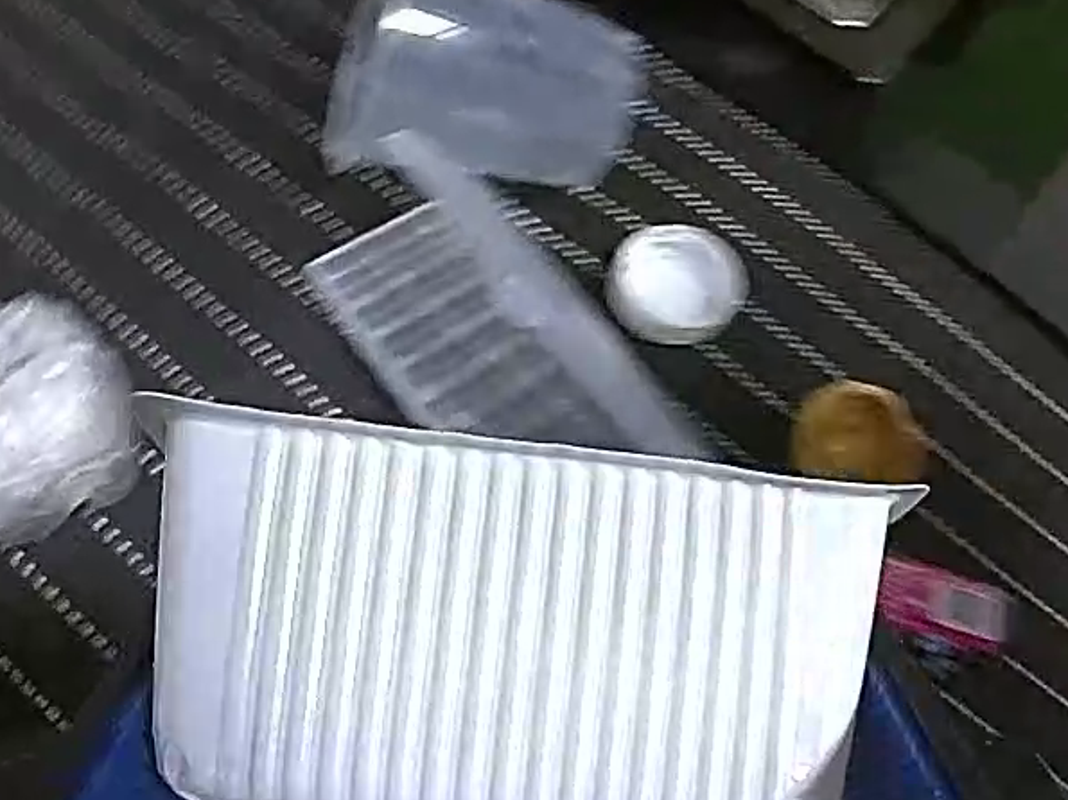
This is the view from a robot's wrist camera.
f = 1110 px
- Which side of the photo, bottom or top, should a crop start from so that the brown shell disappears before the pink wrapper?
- top
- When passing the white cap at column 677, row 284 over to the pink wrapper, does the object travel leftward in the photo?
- no
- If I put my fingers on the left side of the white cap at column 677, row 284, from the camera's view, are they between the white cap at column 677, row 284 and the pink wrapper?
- no
